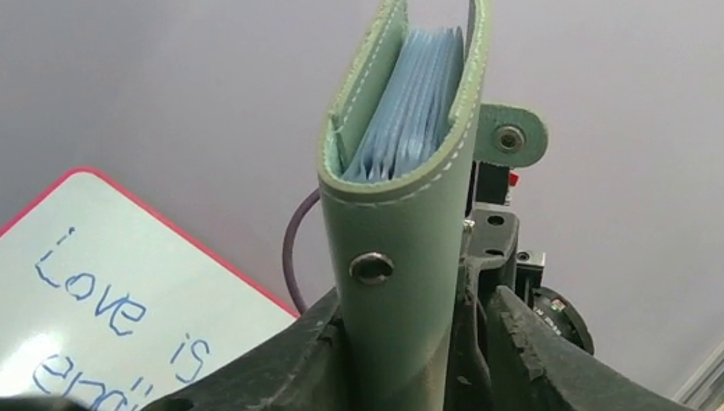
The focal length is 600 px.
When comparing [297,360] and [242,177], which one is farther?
[242,177]

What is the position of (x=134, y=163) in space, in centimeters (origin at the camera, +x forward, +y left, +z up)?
(79.5, 28.3, 5.2)

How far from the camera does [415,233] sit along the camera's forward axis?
0.093 metres

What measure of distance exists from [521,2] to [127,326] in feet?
1.922

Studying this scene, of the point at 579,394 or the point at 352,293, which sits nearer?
the point at 579,394

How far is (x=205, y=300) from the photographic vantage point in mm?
708

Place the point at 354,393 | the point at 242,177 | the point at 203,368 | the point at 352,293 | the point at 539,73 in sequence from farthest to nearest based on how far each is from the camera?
the point at 242,177 > the point at 539,73 > the point at 203,368 > the point at 354,393 > the point at 352,293

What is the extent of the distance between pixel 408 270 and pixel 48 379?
0.623 m

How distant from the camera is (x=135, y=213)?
71.7 cm

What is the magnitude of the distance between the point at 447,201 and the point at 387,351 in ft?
0.114

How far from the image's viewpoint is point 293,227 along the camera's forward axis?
30.38 inches

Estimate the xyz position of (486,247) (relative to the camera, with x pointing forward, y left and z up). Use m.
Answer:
(0.247, -0.052, -0.017)

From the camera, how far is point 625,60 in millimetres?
719

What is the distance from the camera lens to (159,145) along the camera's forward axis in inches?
31.12

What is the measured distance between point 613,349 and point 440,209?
755mm

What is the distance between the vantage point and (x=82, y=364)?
63.1 cm

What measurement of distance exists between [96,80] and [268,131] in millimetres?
222

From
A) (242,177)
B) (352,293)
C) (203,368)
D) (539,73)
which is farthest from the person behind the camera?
(242,177)

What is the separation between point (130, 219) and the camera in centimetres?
71.2

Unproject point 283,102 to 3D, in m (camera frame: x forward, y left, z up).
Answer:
(0.772, 0.095, 0.128)

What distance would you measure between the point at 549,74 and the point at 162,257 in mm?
508

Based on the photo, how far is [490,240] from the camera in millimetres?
251

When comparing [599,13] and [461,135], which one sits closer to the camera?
[461,135]
